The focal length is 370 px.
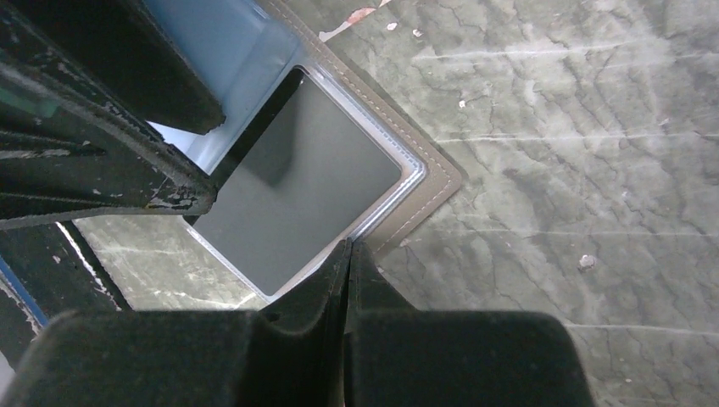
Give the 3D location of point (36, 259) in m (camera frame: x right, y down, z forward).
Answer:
(-0.191, 0.033, 0.211)

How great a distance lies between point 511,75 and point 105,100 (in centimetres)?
11.8

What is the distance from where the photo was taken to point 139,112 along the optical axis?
13.0 centimetres

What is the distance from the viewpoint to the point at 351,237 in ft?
0.484

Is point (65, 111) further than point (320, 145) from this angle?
No

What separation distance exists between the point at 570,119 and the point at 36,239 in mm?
273

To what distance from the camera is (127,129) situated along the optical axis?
0.091 metres

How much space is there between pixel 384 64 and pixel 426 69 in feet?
0.049

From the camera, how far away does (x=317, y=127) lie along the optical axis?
13.5cm

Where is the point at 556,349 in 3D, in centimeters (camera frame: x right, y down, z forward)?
(1.6, 1.2, 3.1)

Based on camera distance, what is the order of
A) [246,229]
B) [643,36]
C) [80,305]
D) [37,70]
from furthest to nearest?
1. [80,305]
2. [246,229]
3. [643,36]
4. [37,70]

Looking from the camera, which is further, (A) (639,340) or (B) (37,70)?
(A) (639,340)

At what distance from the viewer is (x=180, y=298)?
194mm

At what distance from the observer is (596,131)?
0.401 feet

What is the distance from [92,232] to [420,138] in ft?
0.594

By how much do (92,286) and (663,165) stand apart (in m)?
0.275

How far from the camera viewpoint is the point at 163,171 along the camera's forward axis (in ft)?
0.343

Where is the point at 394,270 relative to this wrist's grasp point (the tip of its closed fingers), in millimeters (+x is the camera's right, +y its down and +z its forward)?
(18, 11, 8)

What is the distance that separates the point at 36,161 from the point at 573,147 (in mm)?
157

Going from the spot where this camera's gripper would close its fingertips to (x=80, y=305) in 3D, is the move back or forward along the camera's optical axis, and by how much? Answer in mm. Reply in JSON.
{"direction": "forward", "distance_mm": 66}

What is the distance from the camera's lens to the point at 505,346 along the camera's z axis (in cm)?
3.1

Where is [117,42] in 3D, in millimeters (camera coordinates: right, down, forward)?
(-77, -49, 112)

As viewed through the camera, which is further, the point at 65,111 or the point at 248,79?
the point at 248,79

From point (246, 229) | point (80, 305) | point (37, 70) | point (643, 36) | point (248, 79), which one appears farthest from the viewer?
point (80, 305)

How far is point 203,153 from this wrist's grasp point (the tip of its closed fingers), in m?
0.072

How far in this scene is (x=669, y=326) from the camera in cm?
13.7

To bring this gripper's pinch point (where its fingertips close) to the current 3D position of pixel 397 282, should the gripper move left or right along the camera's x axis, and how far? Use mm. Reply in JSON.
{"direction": "right", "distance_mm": 19}
